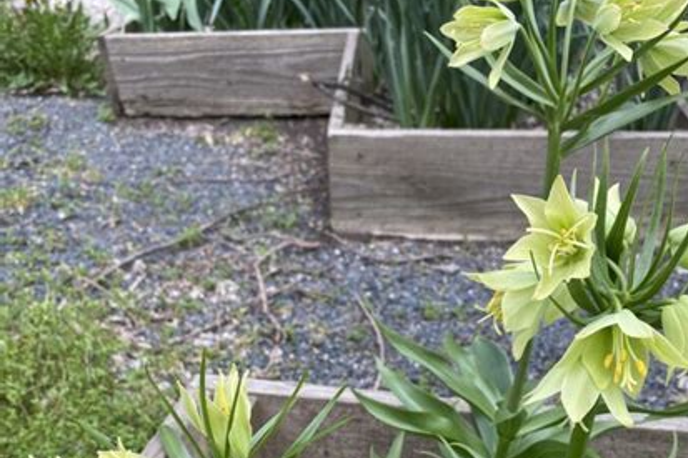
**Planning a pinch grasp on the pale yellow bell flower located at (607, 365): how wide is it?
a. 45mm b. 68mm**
b

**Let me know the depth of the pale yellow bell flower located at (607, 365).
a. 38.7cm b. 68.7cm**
b

